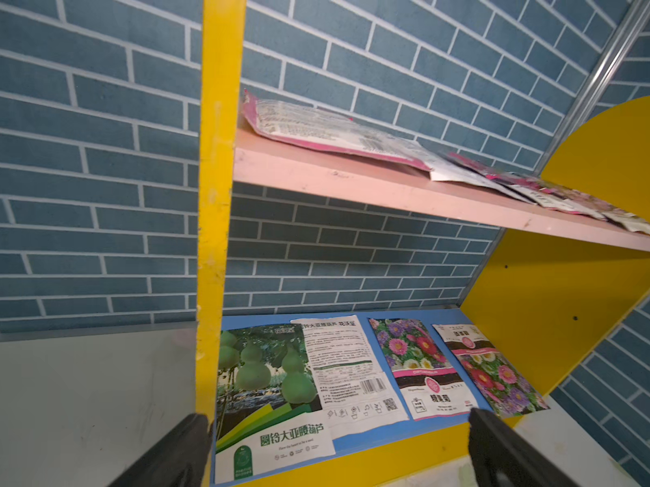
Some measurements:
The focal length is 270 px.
dist the green gourd bag at <264, 380> to the point at <36, 207>? No need to be exact. Reply in plain English.
About 16in apart.
Compare the depth of the green gourd bag at <264, 380> and the point at <583, 394>; which is closer to the camera? Reply in plain English.
Going with the green gourd bag at <264, 380>.
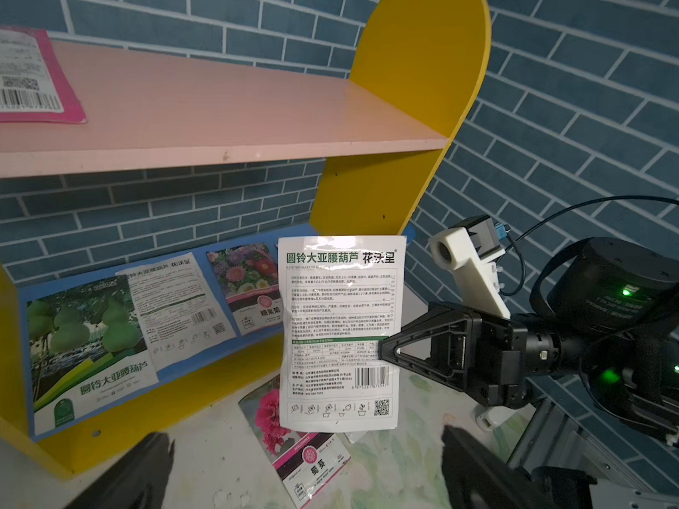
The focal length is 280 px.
dist the seed bag at <340, 329> to the point at <497, 71>? No need to be exact. Reply in plain English.
About 25in apart.
Compare the depth of the point at <166, 325> and the point at <135, 100>; which is closer to the camera? Reply in plain English.
Going with the point at <135, 100>.
